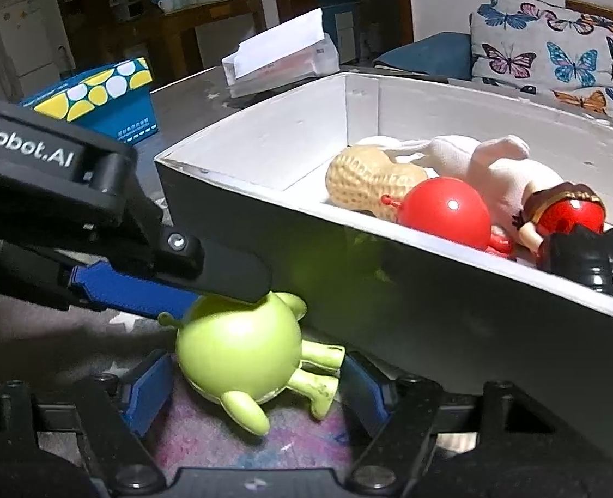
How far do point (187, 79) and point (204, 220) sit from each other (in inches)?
23.73

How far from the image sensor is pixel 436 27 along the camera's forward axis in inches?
68.83

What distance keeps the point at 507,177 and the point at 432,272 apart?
0.369 ft

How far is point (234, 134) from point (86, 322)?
0.474 ft

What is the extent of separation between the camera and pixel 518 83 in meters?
1.25

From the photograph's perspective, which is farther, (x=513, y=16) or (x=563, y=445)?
(x=513, y=16)

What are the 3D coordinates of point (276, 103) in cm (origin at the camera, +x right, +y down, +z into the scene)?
(-1.9, -9.9, 26.3)

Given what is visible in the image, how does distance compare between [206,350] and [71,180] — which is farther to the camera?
[206,350]

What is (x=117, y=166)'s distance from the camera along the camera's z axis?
0.277ft

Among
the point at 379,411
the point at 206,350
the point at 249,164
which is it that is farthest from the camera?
the point at 249,164

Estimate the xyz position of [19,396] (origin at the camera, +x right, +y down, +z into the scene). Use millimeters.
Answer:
(-61, 32, 67)

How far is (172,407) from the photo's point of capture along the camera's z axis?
16.2 centimetres

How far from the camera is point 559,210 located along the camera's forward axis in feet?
0.50

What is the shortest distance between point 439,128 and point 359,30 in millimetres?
3555

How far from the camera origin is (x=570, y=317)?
9.9cm

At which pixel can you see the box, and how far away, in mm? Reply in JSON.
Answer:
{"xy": [419, 297], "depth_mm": 133}

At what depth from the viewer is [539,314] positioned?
10.5 cm

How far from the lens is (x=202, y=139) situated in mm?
221
